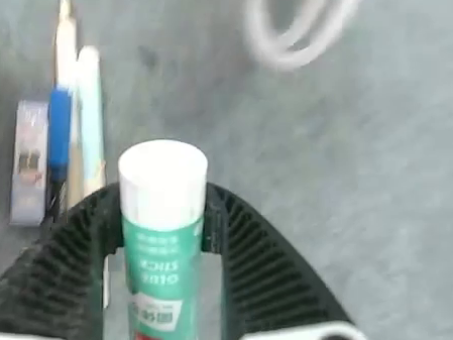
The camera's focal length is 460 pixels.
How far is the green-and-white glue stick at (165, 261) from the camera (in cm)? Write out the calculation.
True size ≈ 2.0 cm
Endpoints: (125, 261), (199, 261)
Apparent size = 199 - 125 = 74 px
Depth = focal length × true size / apparent size = 460 × 2.0 / 74 = 12.4 cm
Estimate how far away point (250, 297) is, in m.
0.092
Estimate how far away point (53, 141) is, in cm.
24.8
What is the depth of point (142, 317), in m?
0.127
